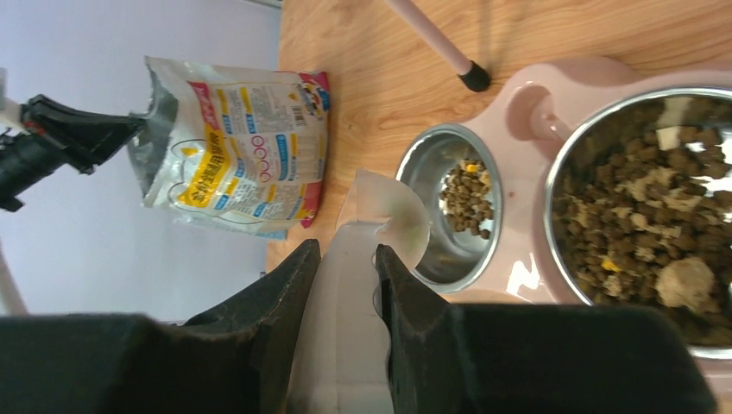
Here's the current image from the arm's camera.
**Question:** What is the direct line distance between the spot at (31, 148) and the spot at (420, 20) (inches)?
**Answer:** The estimated distance from the spot at (420, 20) to the spot at (31, 148) is 20.0 inches.

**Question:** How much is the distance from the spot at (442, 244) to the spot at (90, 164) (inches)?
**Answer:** The estimated distance from the spot at (90, 164) to the spot at (442, 244) is 19.2 inches.

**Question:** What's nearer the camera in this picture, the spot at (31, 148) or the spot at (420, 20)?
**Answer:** Looking at the spot at (31, 148) and the spot at (420, 20), the camera sits closer to the spot at (420, 20).

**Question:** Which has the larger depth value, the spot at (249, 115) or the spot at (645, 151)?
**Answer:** Between the spot at (249, 115) and the spot at (645, 151), the greater distance from the camera belongs to the spot at (249, 115).

